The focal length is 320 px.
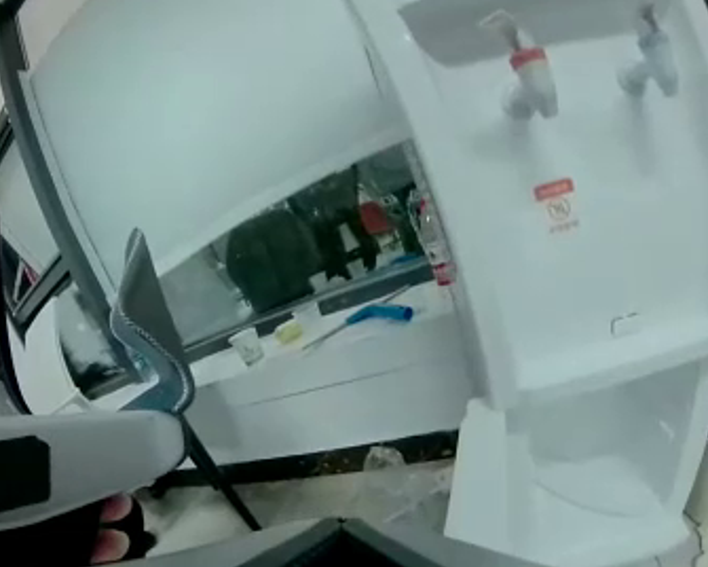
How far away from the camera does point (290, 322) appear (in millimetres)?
824

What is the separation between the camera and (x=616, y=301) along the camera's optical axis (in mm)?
254

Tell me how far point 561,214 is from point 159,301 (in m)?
0.71

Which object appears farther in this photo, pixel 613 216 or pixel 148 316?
pixel 148 316

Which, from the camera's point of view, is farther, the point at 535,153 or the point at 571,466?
the point at 571,466

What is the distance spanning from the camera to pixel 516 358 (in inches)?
10.44

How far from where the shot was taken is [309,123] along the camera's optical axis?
0.95 meters

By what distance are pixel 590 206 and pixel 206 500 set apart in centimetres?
121.7

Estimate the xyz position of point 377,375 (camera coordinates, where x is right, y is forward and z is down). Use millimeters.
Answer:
(53, 687, 203)

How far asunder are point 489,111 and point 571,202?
0.327ft

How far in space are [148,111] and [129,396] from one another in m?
1.10

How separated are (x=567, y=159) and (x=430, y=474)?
64.5 centimetres

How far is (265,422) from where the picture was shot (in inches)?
31.14

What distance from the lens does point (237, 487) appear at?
2.841 ft

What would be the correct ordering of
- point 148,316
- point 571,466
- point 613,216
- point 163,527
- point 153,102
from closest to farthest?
point 613,216
point 571,466
point 148,316
point 163,527
point 153,102

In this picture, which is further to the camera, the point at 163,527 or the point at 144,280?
the point at 163,527

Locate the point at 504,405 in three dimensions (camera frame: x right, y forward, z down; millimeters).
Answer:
(143, 266, 108)

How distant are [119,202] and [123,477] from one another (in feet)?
4.74

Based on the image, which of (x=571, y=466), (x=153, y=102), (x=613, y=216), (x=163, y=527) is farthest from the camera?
(x=153, y=102)

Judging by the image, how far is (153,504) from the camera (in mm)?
921

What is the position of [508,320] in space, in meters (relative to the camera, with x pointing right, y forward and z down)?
(0.142, 0.277, 0.029)

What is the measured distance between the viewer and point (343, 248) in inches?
50.00

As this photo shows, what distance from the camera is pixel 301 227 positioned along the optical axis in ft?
4.20
